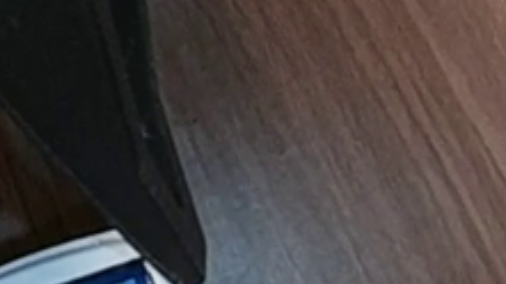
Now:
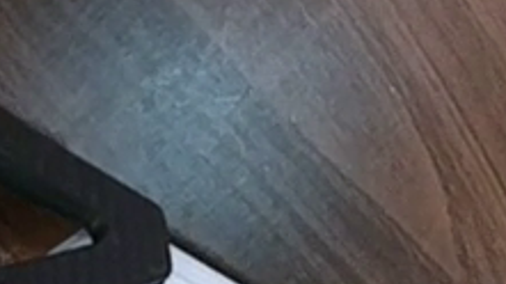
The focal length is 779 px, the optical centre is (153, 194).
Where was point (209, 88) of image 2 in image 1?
[411, 69]
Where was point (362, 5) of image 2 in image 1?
out of view
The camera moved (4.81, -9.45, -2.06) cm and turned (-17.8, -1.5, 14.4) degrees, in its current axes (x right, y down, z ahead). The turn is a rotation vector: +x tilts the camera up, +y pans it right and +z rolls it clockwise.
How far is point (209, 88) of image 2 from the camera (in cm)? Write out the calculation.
Match in image 1: (411, 69)
Lens distortion: too large to triangulate
Estimated depth ≈ 22.1 cm
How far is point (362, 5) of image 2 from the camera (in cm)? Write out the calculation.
Match in image 1: out of view, so can't triangulate
Estimated depth ≈ 22.4 cm
